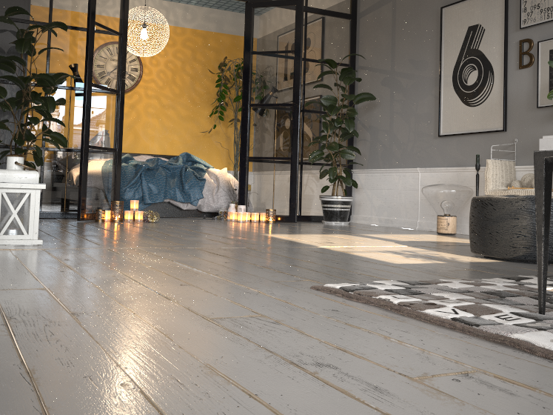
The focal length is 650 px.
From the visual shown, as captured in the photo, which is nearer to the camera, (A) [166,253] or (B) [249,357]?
(B) [249,357]

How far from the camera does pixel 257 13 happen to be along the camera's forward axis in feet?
22.2

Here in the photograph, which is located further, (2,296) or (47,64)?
(47,64)

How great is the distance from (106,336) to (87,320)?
0.60ft

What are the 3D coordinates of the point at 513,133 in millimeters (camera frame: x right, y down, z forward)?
(1949, -608, 5384)

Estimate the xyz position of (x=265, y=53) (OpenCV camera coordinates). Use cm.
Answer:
(-12, -161, 674)

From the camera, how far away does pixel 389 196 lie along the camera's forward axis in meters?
6.86

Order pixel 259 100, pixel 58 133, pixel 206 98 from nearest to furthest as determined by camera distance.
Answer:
pixel 58 133, pixel 259 100, pixel 206 98

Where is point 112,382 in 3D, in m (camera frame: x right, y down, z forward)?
(-0.28, 0.29, 1.13)

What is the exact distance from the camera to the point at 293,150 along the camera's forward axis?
21.9ft

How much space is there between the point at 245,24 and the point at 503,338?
19.0 ft

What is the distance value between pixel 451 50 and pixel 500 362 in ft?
16.7

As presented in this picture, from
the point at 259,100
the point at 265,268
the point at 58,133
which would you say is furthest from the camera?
the point at 259,100

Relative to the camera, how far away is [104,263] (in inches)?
110

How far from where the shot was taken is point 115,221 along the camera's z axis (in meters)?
5.81

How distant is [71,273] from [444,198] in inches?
150

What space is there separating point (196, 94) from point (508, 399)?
8612 mm

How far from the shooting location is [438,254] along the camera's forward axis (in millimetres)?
3771

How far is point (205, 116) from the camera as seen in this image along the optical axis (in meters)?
9.45

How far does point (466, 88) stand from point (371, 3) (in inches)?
75.0

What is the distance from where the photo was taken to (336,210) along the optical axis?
679 centimetres

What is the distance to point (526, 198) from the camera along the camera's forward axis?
3.42 m

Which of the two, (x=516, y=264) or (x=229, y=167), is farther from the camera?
(x=229, y=167)
